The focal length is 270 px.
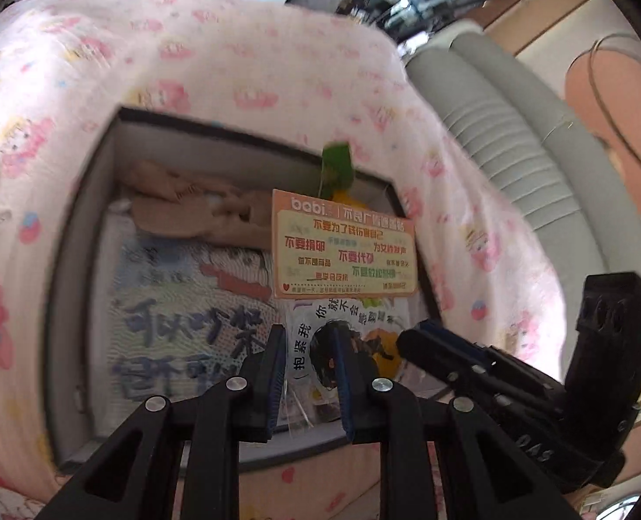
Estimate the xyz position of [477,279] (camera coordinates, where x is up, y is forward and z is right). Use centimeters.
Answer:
(-3.0, 38.8, 26.0)

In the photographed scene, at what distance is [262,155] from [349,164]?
8.2 cm

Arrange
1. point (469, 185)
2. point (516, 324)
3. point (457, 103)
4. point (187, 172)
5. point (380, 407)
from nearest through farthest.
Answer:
point (380, 407) < point (187, 172) < point (516, 324) < point (469, 185) < point (457, 103)

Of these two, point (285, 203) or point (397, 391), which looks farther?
point (285, 203)

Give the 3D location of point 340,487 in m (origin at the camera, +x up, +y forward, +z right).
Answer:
(-0.258, 0.222, 0.026)

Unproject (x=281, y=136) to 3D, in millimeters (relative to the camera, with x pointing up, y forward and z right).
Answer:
(183, 366, -56)

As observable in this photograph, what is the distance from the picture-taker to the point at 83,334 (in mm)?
121

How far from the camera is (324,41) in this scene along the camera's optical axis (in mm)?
642

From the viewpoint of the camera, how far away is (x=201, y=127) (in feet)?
0.60

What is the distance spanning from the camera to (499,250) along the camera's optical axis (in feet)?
1.32

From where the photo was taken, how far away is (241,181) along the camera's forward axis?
0.24 meters

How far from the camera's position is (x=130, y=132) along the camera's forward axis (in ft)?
0.51

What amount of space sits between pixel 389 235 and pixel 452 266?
28.8cm

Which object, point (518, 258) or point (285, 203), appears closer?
point (285, 203)

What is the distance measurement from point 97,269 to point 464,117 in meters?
1.06

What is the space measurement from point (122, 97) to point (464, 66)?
4.017 ft

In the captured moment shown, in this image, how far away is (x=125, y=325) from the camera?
0.14 metres

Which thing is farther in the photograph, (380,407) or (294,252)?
(294,252)

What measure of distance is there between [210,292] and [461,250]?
39.8cm

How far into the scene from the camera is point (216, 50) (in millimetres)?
384

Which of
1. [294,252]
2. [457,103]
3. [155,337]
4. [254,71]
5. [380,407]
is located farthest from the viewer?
[457,103]

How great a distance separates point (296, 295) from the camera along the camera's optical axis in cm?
12.7
